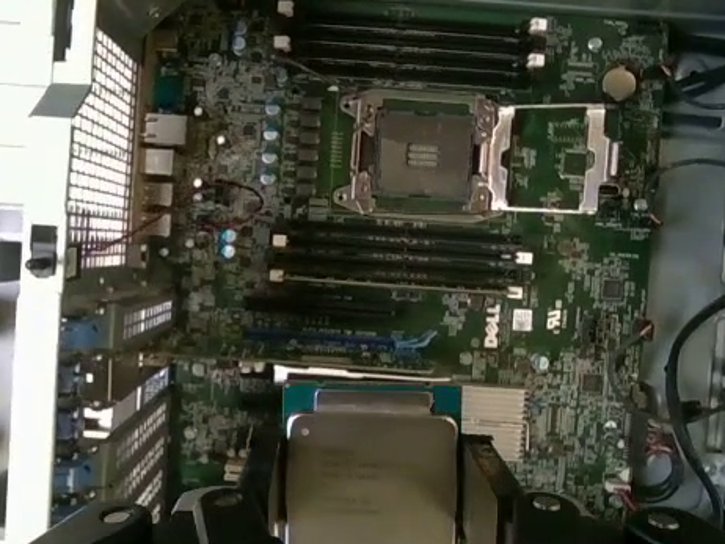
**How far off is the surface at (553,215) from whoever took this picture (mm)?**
About 381 mm.

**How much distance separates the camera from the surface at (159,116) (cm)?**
It's roughly 33.6 cm from the lens.

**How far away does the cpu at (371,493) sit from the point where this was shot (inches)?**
Depth: 6.2 in.

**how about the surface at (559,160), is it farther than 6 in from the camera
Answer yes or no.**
Yes.

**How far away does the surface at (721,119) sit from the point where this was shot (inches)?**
Approximately 15.7 in.

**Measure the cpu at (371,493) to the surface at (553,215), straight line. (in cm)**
26.6 cm

